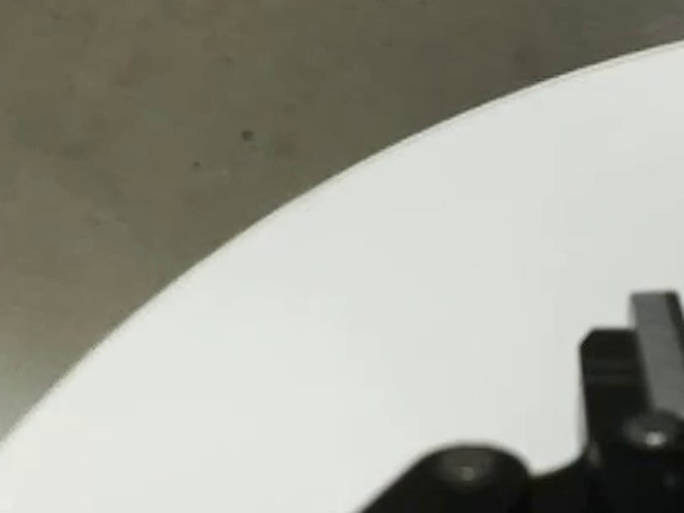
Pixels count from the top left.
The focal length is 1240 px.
| point (566, 451) vs point (334, 43) farther | Point (334, 43). |
| distance between point (346, 449) and point (364, 144) | 83.8 centimetres. |
| straight-line distance point (566, 451) to point (153, 366) | 15.2 centimetres. |
| range to point (346, 449) | 43.7 centimetres. |
| extra depth of point (364, 144) over point (214, 413) | 80.2 centimetres. |
| point (153, 366) camera depth | 46.4 centimetres. |
| distance point (214, 413) to point (334, 43) | 86.5 centimetres. |
| point (566, 383) depth from viewpoint | 41.4 centimetres. |
